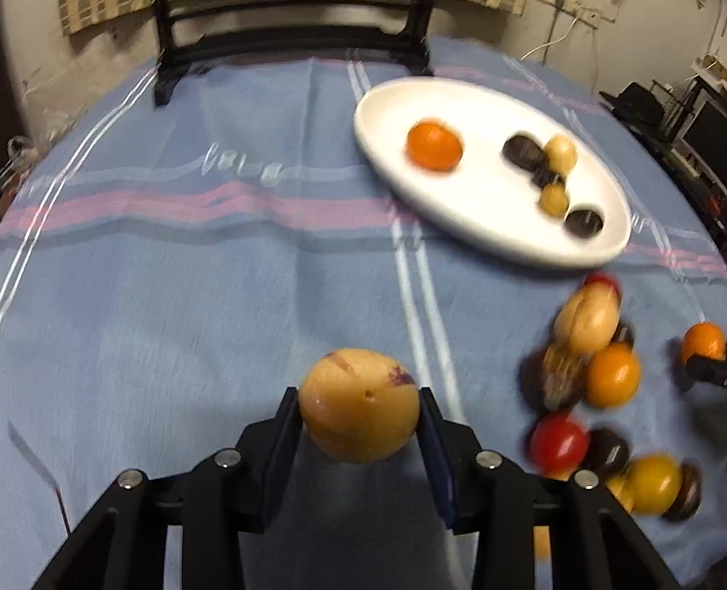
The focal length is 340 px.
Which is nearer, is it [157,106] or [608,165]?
[157,106]

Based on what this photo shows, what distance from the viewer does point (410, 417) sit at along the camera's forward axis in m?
0.100

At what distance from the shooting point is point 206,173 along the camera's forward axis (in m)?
0.221

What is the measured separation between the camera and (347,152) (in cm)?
25.9

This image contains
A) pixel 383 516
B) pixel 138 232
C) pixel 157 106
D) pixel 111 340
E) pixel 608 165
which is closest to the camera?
pixel 383 516

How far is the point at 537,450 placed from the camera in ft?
0.433

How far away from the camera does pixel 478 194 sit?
0.794ft

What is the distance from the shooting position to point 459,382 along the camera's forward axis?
0.545 ft

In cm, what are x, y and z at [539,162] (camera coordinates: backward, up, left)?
(-25.6, 12.0, -15.7)

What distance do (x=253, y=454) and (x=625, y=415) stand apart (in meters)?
0.217

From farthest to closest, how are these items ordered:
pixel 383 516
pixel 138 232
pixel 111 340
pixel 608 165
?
pixel 608 165, pixel 138 232, pixel 111 340, pixel 383 516

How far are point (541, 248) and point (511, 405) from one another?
0.301ft

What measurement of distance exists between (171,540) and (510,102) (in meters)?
0.466

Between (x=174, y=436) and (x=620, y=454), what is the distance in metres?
0.222

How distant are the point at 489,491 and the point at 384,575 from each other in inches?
3.43

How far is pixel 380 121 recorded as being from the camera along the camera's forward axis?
263mm

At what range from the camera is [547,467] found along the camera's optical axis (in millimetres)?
126

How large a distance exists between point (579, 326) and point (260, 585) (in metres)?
0.206

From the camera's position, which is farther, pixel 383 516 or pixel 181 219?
pixel 181 219

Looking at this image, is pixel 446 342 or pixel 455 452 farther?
pixel 446 342

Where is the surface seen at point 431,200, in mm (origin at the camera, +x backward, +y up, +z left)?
(-188, 55, -40)

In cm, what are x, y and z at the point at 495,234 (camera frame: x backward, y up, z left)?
(-17.9, 3.5, -7.5)

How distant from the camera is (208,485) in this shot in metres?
0.061
